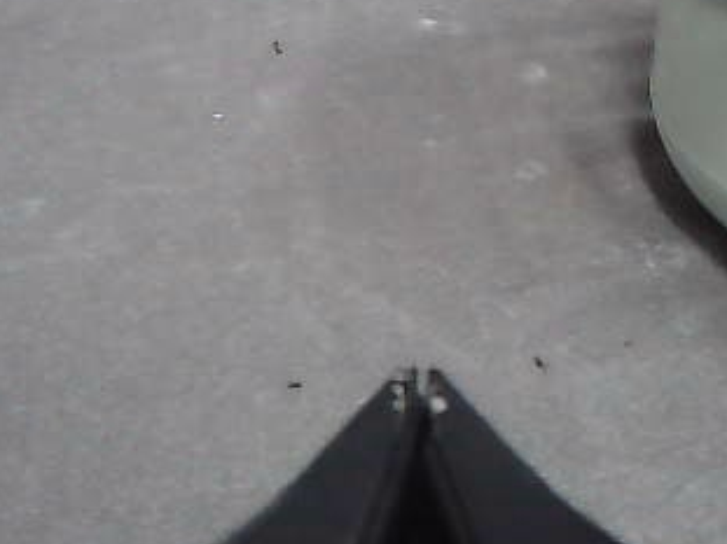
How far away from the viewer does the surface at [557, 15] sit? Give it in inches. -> The camera is 20.6 inches from the surface at [557, 15].
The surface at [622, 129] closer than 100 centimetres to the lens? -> yes
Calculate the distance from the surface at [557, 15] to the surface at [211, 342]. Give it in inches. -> My estimate is 11.0 inches.
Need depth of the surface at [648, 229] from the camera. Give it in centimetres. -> It's roughly 36.6 centimetres from the lens.
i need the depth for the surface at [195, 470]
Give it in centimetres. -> Roughly 29.4 centimetres.
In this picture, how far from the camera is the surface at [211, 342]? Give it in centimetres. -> Approximately 33.8 centimetres.
